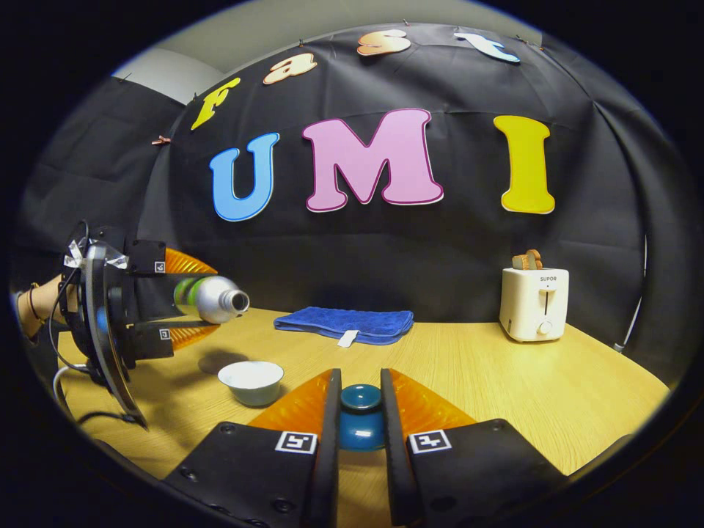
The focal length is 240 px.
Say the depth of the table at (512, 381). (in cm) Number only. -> 22.7
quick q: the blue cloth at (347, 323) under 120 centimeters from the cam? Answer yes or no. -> yes
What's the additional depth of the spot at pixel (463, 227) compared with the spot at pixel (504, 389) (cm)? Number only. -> 29.7
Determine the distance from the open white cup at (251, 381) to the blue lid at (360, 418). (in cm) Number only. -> 20.7
